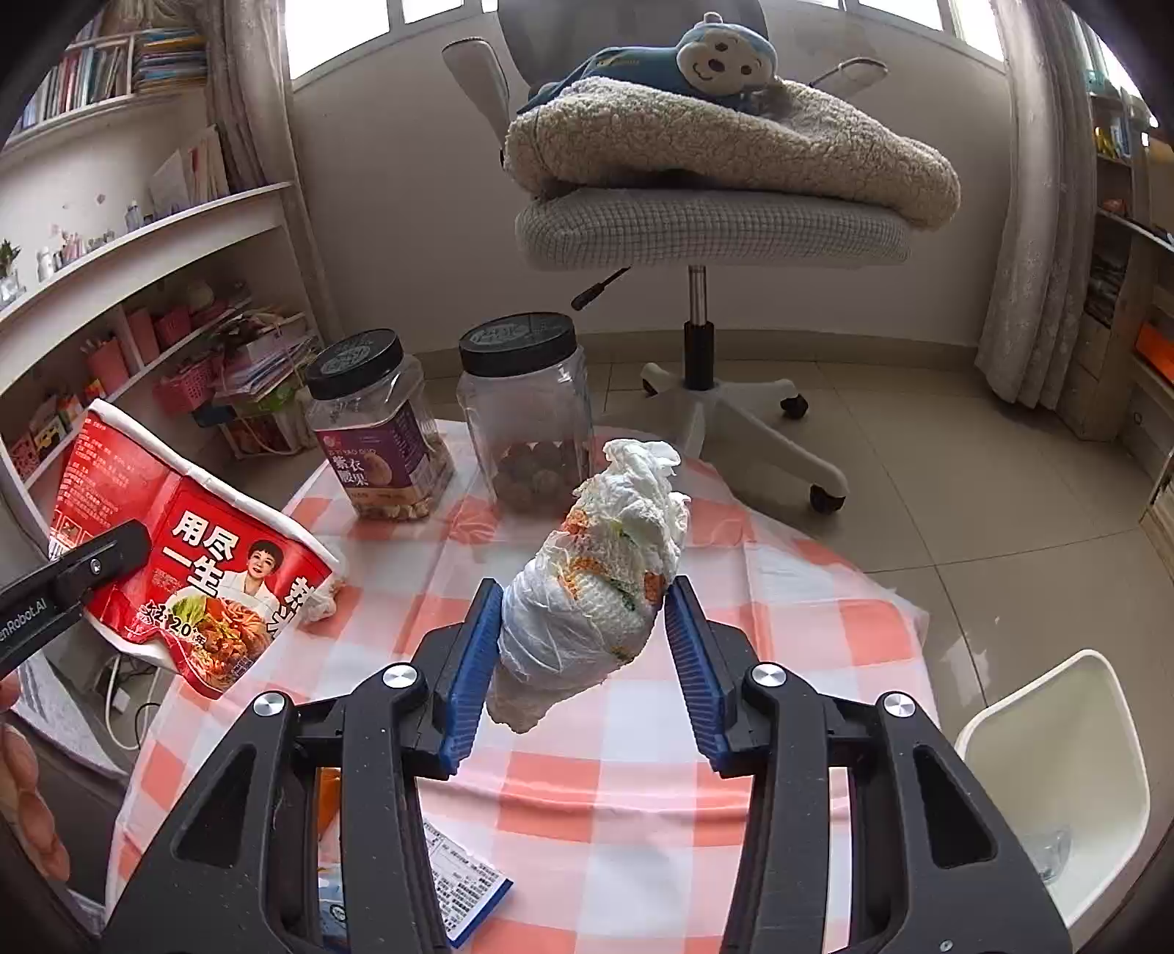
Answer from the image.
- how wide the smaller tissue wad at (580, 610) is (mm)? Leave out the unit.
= 35
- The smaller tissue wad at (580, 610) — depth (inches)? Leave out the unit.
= 4.1
